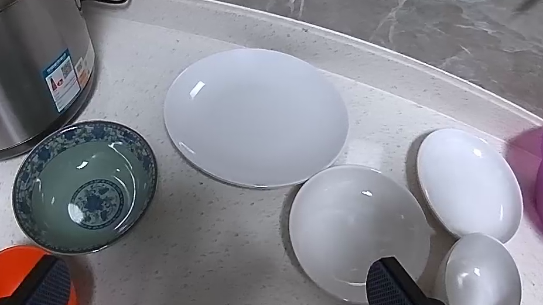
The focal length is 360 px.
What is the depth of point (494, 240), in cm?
36.6
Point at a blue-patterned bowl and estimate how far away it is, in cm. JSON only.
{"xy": [87, 182], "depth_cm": 40.8}
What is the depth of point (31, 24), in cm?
32.0
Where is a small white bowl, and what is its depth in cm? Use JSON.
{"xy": [354, 216], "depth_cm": 43.1}
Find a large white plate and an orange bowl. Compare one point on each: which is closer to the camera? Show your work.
Large white plate: at (253, 116), depth ≈ 51.4 cm
Orange bowl: at (6, 269), depth ≈ 31.9 cm
Depths: 31.9 < 51.4
Answer: orange bowl
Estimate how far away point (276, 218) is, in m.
0.43
